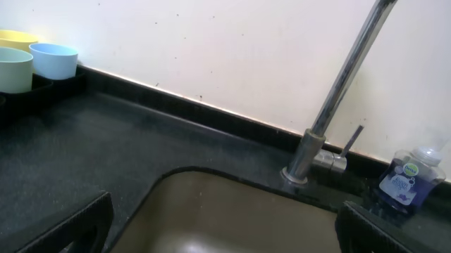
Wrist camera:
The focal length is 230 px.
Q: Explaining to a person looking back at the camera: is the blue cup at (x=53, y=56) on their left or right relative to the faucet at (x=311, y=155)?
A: Right
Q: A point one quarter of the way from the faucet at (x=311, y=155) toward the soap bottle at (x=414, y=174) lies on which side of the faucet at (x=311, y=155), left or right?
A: Right
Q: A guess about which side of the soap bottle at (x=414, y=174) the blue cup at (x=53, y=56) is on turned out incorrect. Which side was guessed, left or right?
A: Right
